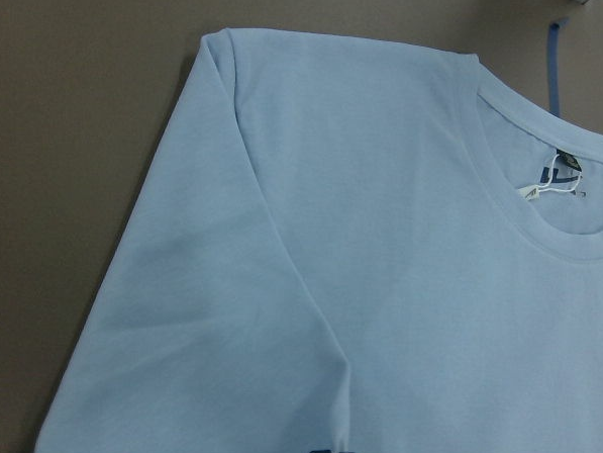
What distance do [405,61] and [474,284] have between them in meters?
0.133

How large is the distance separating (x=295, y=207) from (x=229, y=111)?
54 millimetres

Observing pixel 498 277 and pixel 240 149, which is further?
pixel 498 277

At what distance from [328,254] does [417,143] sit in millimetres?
88

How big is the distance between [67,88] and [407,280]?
178mm

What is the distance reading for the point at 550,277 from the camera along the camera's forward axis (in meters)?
0.283

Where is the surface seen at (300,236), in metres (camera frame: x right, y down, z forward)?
(0.000, 0.004, 0.219)

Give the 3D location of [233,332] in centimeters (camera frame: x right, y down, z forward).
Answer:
(-2.8, 4.4, 19.5)

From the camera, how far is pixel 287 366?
19.6 centimetres

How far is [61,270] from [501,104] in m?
0.266

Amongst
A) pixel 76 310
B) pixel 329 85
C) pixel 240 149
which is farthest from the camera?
pixel 329 85

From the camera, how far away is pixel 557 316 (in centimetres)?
27.8

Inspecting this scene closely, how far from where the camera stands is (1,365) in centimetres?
16.2

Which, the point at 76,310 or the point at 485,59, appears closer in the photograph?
the point at 76,310

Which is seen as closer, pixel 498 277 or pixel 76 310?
pixel 76 310

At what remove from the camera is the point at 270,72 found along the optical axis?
0.762 feet

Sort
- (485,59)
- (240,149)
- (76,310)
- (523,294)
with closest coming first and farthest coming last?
(76,310)
(240,149)
(523,294)
(485,59)

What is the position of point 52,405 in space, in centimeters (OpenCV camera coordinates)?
(-8.7, 6.3, 16.4)

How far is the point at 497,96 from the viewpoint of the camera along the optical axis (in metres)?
0.299

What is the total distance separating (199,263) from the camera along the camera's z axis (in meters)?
0.197

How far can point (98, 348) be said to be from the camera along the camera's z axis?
0.571ft

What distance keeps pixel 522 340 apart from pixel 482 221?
69mm

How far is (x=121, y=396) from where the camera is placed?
0.569 ft
